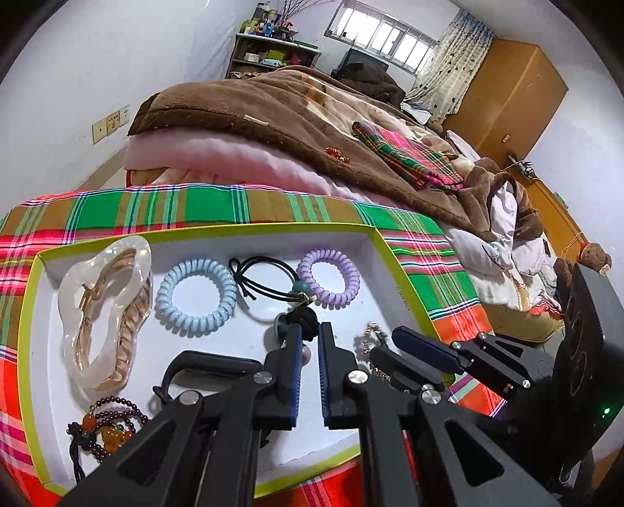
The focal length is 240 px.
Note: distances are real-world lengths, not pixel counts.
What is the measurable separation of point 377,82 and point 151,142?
83.98 inches

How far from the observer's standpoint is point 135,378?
0.101 m

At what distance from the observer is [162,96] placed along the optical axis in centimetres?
27.2

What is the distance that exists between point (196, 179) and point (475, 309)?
0.439 m

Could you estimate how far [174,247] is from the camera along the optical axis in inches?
5.54

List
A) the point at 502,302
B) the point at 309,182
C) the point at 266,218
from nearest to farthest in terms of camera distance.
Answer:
the point at 266,218, the point at 309,182, the point at 502,302

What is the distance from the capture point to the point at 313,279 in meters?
0.180

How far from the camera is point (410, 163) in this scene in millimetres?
512

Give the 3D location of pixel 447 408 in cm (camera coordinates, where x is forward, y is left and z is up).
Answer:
(5.7, -4.4, -4.4)

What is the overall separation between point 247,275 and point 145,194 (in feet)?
0.422

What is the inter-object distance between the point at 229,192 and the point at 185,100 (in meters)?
0.242

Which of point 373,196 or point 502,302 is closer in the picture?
point 373,196

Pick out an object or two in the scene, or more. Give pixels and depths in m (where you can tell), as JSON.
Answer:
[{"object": "black hair tie", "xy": [269, 281]}, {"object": "pink folded blanket", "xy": [218, 156], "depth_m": 0.300}, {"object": "black knotted cord", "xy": [306, 318]}, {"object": "dark beaded bracelet", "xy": [105, 429]}, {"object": "purple spiral hair tie", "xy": [323, 278]}, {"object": "pale blue spiral hair tie", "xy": [196, 296]}]

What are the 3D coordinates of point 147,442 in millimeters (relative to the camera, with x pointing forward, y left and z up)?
(42, 45, -49)

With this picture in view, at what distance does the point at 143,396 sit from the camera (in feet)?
0.319

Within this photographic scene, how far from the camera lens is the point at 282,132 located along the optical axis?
335mm

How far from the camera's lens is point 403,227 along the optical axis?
288mm

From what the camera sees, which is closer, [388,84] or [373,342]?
[373,342]
